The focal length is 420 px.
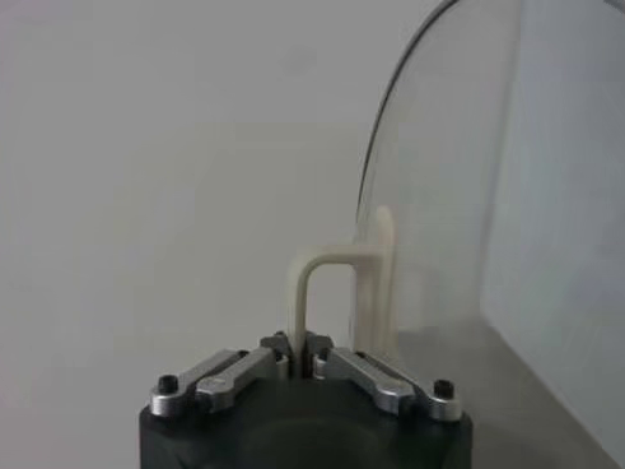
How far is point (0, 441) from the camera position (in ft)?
2.097

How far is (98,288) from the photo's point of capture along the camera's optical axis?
0.556m

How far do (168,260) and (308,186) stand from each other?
0.212 metres

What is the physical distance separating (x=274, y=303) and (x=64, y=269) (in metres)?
0.291

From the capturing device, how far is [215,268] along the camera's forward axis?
558 millimetres

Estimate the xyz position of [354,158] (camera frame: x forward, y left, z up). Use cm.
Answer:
(52.5, -5.1, 9.3)

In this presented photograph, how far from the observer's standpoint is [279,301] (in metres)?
0.581

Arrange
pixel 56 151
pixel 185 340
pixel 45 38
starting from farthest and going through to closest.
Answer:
pixel 185 340, pixel 56 151, pixel 45 38

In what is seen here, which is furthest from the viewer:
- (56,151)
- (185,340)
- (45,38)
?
(185,340)

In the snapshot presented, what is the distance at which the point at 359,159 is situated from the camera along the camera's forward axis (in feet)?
1.725

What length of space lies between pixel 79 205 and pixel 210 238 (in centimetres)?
17.4

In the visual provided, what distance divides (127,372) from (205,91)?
421mm

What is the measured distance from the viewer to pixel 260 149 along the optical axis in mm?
512

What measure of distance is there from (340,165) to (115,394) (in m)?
0.480

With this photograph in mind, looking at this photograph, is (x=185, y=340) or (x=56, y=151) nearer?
(x=56, y=151)

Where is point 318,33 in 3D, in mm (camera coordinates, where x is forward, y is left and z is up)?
(477, -6, 227)

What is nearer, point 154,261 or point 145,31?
point 145,31

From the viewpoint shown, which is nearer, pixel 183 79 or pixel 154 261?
pixel 183 79

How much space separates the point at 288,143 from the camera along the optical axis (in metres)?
0.513

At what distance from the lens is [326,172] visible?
20.79 inches

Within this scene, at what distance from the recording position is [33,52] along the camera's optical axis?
460 millimetres

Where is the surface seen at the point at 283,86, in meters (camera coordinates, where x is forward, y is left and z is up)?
(0.491, 0.035, 0.174)

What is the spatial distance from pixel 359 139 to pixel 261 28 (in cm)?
17.1
